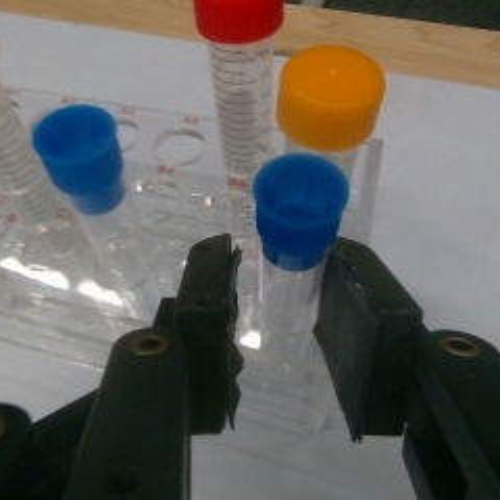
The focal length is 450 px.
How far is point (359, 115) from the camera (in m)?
0.087
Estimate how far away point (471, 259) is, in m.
0.205
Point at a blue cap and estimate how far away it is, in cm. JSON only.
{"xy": [76, 134], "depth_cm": 8.9}
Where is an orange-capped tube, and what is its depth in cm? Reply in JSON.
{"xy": [332, 82], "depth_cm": 8.7}
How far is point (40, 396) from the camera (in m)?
0.178
